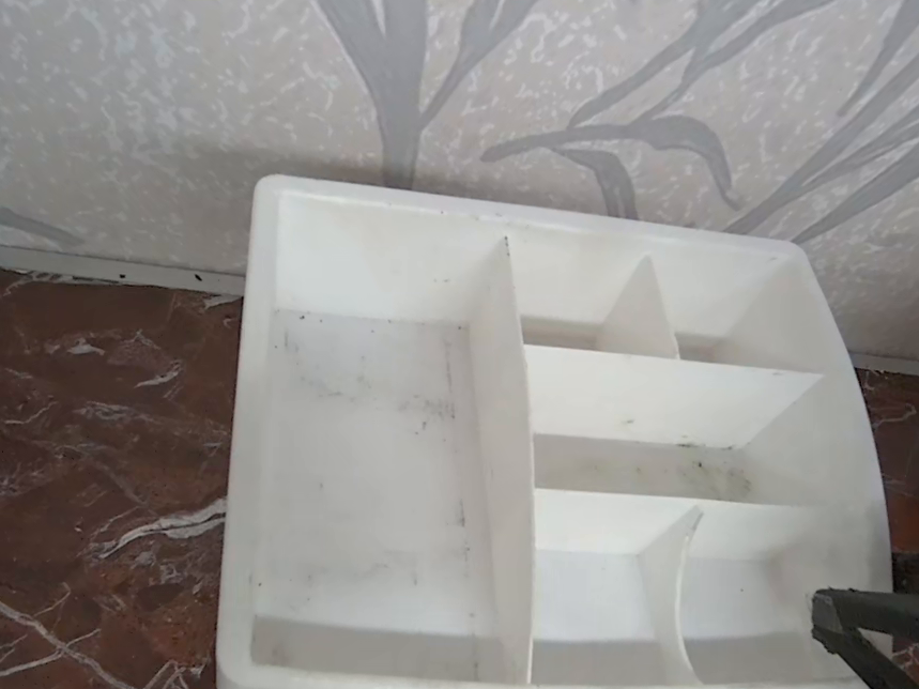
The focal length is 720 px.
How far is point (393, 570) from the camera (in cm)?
26.9
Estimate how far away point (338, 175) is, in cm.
54.4
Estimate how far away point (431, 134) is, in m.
0.52
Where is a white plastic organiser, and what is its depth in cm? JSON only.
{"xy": [430, 576], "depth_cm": 27.1}
